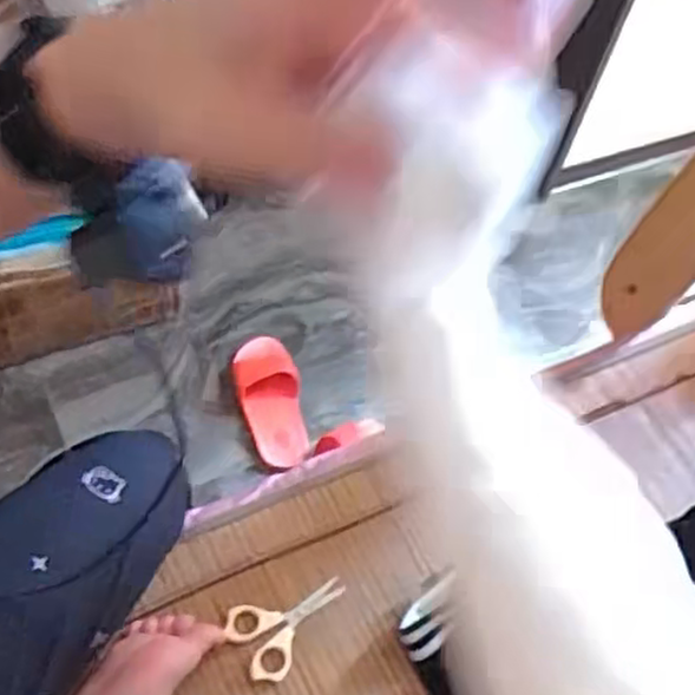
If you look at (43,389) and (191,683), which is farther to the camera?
(43,389)

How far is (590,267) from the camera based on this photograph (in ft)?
5.26

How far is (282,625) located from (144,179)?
0.48 m

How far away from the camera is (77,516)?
63.2cm

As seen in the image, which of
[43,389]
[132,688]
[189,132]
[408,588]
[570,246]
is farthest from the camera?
[570,246]

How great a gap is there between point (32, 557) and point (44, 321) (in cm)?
69.0

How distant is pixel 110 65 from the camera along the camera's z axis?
0.820 feet

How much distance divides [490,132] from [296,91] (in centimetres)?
5.1

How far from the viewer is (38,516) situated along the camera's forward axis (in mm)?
633

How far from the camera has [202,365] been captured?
4.303 feet

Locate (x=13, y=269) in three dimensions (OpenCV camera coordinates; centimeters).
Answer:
(-47.6, -11.0, 114.5)

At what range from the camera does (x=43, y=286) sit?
1.16 metres

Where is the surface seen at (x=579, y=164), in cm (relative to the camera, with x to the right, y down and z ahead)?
(43.9, -34.7, 166.0)

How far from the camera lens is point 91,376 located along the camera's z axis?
4.187ft

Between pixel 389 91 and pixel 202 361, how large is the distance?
1.17 meters

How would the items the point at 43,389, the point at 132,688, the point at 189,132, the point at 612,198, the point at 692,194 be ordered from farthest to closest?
1. the point at 612,198
2. the point at 43,389
3. the point at 692,194
4. the point at 132,688
5. the point at 189,132

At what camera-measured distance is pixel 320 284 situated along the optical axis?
1.43 m

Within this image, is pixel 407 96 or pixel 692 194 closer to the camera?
pixel 407 96

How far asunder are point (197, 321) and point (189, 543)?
734 mm

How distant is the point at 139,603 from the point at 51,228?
666 mm

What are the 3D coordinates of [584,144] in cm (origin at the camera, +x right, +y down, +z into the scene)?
(45.4, -39.0, 168.5)

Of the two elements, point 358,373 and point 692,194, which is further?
point 358,373

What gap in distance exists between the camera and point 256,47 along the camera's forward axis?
7.91 inches
